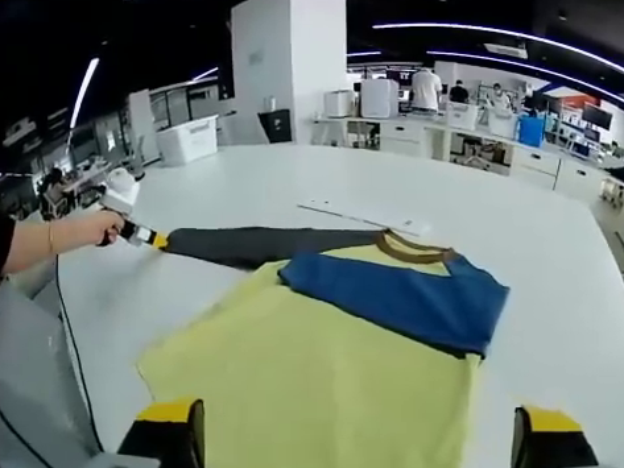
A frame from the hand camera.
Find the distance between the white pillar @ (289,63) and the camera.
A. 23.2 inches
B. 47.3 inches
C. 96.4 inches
C
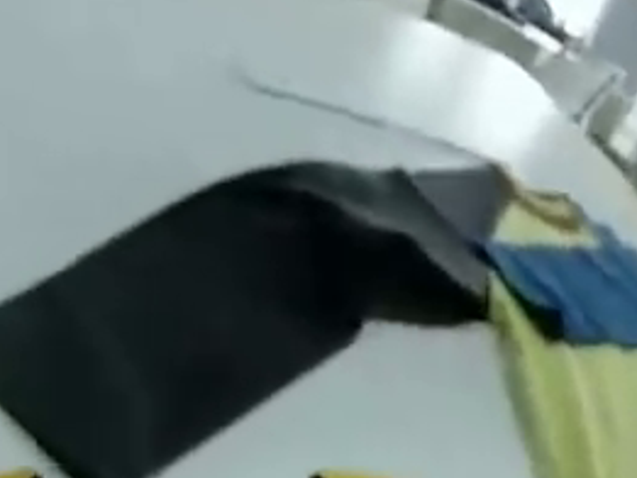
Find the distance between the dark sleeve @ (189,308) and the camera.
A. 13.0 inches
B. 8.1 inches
B
